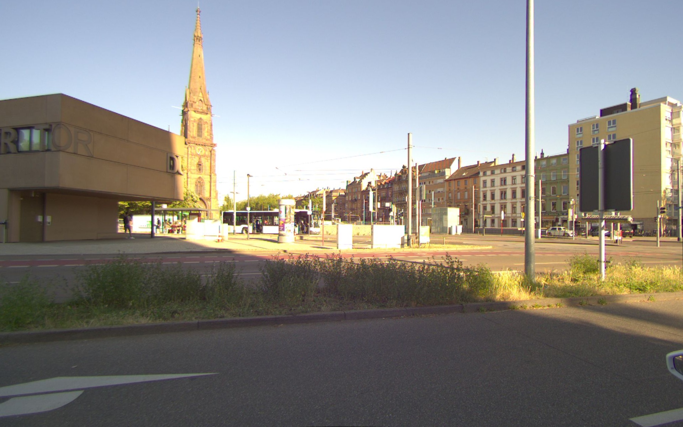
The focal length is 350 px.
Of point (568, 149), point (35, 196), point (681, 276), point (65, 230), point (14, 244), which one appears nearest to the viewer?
point (681, 276)

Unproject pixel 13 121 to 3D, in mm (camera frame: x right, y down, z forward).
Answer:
(-17744, -4899, 18810)

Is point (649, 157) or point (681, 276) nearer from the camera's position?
point (681, 276)

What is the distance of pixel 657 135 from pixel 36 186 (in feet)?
281

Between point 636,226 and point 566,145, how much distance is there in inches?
826

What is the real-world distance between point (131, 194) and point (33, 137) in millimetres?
5371

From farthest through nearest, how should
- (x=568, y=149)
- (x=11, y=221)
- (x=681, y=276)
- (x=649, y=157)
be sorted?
(x=568, y=149) > (x=649, y=157) > (x=11, y=221) > (x=681, y=276)

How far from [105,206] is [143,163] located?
4886 millimetres

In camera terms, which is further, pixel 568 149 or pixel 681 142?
pixel 568 149

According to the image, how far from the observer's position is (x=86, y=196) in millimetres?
23042

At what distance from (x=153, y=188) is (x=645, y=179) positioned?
78835mm

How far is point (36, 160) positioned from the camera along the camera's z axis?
722 inches

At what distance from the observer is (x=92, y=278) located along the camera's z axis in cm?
612

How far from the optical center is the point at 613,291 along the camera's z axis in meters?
6.94

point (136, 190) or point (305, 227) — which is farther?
point (305, 227)

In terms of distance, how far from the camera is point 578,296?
6.40m

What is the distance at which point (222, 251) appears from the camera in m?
16.8

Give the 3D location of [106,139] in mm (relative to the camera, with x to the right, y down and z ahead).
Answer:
(-13993, -4330, 20665)

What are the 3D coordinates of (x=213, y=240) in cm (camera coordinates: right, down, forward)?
(-864, 157, 2311)

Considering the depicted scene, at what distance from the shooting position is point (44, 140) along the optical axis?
1858 centimetres

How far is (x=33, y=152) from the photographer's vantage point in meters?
18.4

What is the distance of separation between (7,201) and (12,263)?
10.9 meters

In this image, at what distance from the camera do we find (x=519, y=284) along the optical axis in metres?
7.07
